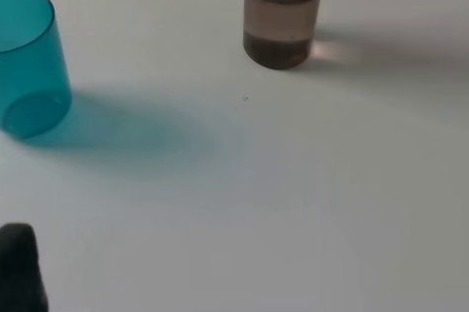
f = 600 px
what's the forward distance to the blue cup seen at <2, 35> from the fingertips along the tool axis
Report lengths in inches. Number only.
12.8
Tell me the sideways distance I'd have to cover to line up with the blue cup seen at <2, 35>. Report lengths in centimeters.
left 17.4
